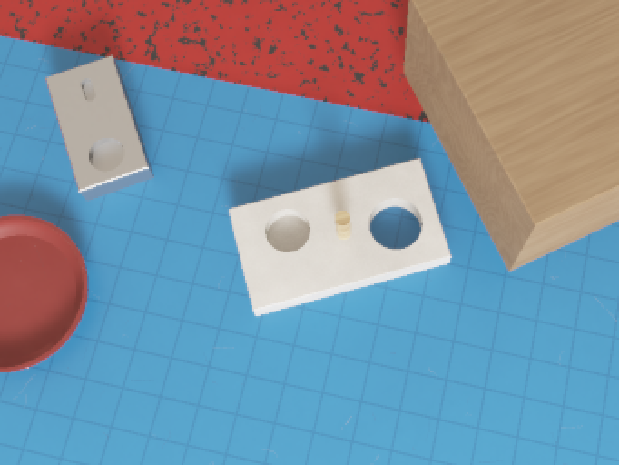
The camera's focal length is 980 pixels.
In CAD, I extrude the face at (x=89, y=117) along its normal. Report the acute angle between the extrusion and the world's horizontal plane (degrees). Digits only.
90
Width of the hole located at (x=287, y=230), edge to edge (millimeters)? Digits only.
23
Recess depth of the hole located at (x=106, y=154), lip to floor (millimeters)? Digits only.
7
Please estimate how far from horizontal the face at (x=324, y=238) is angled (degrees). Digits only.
0
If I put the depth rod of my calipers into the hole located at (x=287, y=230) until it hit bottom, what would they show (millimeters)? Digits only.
11
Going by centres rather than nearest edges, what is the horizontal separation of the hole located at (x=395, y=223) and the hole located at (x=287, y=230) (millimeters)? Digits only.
56
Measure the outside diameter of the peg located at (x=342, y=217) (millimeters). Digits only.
8
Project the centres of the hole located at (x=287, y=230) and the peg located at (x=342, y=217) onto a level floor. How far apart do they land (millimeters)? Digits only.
29
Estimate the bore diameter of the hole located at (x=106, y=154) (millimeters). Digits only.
19
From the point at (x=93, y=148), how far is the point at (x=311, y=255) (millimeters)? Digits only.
132
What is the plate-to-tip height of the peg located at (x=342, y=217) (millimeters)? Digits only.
27
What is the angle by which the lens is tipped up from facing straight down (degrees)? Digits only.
16
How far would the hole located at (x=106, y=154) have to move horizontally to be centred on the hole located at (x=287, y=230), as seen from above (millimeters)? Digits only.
106
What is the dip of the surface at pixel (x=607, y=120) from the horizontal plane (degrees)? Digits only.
0
